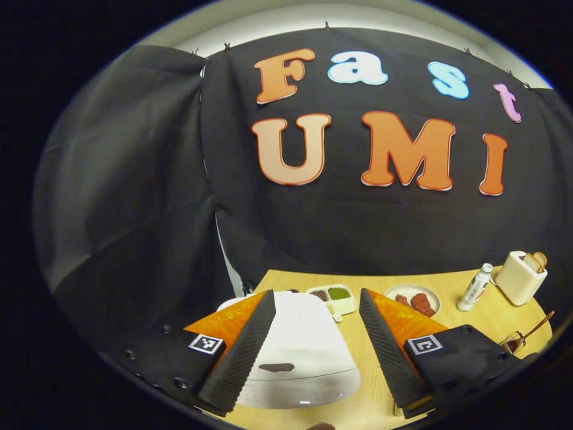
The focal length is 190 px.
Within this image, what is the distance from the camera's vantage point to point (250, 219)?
0.976 m

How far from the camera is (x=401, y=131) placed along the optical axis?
50.0 cm

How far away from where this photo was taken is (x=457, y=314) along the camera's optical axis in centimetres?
32.9

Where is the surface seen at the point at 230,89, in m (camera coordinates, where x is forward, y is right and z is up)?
(0.741, -0.318, 0.710)

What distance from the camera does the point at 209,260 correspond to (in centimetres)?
93.1

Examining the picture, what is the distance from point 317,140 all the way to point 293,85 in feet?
0.978

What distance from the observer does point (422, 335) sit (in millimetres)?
60

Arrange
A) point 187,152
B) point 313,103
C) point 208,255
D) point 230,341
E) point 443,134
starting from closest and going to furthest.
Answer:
1. point 230,341
2. point 443,134
3. point 313,103
4. point 187,152
5. point 208,255

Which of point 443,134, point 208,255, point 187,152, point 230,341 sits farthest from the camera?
point 208,255

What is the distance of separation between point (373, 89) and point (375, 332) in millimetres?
747

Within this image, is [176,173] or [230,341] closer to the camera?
[230,341]

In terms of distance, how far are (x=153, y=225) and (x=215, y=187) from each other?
1.357 ft

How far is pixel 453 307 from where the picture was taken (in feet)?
1.194

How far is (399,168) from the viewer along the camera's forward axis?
1.815 ft

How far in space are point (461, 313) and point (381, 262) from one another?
1.408 ft

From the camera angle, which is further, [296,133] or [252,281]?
[252,281]

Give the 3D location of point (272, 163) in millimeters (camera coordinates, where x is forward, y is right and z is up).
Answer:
(768, -63, 243)

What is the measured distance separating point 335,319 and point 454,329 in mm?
503

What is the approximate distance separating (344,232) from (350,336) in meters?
0.449

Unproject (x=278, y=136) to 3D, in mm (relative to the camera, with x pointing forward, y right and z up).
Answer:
(713, -42, 359)

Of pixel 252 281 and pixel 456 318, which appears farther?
pixel 252 281

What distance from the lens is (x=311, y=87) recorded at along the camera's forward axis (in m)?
0.575

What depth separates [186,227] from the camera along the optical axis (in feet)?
2.576
